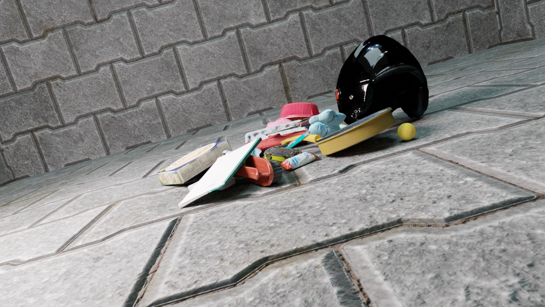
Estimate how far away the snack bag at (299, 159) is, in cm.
94.4
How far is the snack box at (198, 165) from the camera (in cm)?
115.3
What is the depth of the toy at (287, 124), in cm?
136.9
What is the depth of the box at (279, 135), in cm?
123.6
